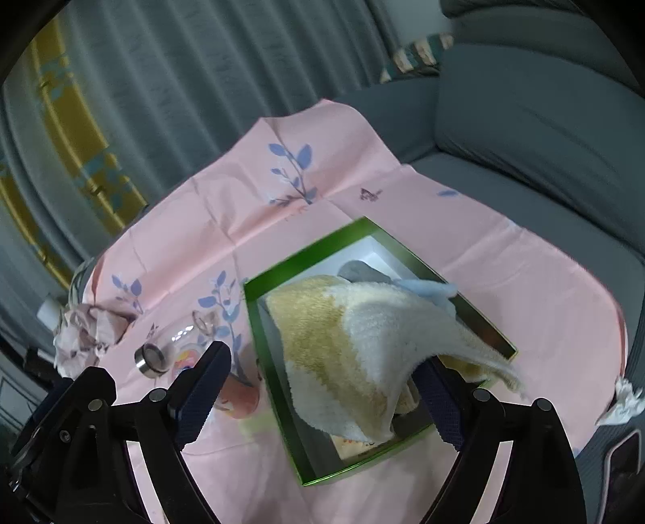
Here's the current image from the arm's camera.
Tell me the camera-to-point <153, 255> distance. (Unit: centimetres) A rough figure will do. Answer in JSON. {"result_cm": 55}
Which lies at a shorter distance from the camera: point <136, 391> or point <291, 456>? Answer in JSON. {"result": "point <291, 456>"}
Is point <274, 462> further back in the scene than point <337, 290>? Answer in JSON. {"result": true}
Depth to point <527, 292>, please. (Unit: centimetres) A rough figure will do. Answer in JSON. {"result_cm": 24}
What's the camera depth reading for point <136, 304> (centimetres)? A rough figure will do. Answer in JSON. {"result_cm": 59}
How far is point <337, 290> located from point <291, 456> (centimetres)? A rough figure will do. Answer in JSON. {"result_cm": 14}
